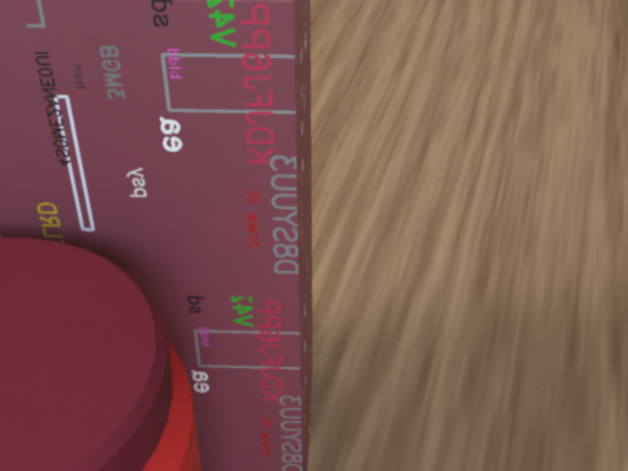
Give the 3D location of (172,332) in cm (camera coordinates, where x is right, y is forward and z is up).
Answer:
(-3.6, 23.2, -2.5)

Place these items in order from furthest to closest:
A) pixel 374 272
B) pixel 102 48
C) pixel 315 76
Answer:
pixel 315 76
pixel 374 272
pixel 102 48

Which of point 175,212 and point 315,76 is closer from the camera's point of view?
point 175,212

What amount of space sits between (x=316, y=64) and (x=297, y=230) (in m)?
0.347

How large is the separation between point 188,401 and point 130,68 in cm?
7.0

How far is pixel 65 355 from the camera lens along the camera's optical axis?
17.4cm

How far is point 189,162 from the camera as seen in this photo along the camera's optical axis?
0.654 ft

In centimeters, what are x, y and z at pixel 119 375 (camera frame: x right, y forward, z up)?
(-3.6, 17.0, -2.6)

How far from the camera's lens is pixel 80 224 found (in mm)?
211

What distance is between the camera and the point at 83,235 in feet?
0.700

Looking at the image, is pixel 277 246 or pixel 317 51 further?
pixel 317 51

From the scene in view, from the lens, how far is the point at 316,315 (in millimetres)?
376

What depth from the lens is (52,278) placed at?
0.192 m

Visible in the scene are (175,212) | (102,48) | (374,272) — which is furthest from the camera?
(374,272)

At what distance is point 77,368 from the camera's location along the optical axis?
17.2 cm

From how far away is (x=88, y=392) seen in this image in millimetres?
167

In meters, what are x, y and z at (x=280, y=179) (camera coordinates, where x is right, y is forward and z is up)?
(-0.007, 0.201, 0.012)

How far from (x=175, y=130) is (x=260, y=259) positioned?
0.039 meters

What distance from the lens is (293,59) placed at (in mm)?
183

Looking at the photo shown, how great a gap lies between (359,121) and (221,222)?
29.3 cm

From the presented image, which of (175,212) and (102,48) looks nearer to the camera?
(102,48)

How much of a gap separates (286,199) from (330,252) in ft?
0.667

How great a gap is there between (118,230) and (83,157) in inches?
0.81
